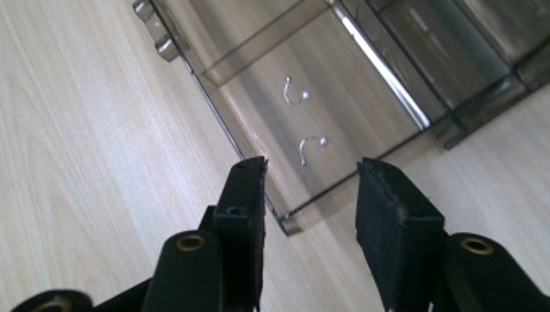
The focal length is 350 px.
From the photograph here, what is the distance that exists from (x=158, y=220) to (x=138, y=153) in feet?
0.131

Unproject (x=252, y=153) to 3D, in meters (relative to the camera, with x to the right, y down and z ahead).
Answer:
(-0.012, -0.001, 0.191)

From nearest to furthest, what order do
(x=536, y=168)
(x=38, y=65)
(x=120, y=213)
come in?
(x=536, y=168), (x=120, y=213), (x=38, y=65)

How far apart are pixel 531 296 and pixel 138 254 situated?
0.588ft

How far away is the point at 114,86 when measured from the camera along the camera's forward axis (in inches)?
8.30

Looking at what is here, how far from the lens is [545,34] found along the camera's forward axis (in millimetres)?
181

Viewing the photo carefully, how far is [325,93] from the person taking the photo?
0.623 ft

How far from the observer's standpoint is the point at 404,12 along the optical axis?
192 millimetres

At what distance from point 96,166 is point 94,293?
0.069 m

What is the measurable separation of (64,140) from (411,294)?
0.685 ft

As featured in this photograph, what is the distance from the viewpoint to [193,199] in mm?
191

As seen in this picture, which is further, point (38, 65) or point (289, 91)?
point (38, 65)

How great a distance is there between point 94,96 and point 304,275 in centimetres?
15.9

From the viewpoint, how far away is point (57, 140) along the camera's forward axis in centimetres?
20.9

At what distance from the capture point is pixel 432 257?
0.069 metres

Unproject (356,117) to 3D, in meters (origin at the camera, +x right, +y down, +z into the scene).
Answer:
(0.042, -0.020, 0.185)

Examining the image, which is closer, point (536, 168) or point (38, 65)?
point (536, 168)

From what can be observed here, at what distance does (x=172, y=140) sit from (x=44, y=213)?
0.085 metres

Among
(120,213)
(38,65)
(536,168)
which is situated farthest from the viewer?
(38,65)

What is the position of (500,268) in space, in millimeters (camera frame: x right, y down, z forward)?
(39, 19, 60)

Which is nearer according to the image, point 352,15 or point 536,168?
point 536,168

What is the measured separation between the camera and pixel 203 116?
199 mm

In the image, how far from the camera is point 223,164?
7.58 inches
